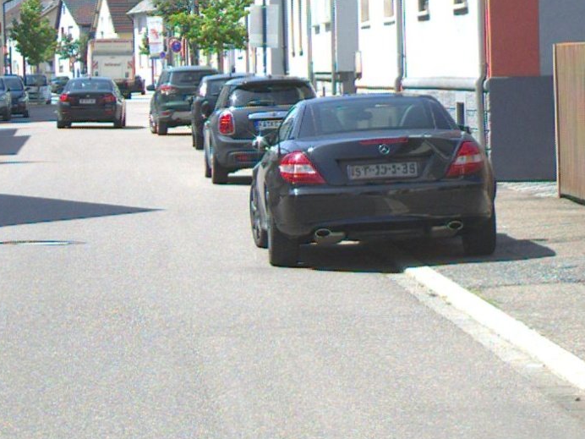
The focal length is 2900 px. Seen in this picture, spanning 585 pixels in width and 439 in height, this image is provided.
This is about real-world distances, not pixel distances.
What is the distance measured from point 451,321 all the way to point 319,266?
5042mm

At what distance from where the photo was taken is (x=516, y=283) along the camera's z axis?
19904mm

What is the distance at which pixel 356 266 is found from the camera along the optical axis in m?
22.8

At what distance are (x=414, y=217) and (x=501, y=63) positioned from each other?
583 inches

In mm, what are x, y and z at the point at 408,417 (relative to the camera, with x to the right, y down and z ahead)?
(513, 871, 12951)

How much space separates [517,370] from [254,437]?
3.10 meters

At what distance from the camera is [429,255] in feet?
76.8

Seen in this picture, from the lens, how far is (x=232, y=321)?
17.8 metres

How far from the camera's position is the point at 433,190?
72.4 feet

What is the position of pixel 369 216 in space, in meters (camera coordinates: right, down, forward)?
(0.58, -0.02, 22.11)

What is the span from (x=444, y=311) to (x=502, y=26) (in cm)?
1849

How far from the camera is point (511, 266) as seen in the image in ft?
70.9

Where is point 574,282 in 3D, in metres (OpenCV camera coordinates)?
(1.89, 0.42, 19.69)

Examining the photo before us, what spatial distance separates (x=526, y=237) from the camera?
2485 cm

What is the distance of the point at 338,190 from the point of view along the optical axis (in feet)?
72.4

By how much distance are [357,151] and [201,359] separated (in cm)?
673

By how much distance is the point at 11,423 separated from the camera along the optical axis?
42.0 ft
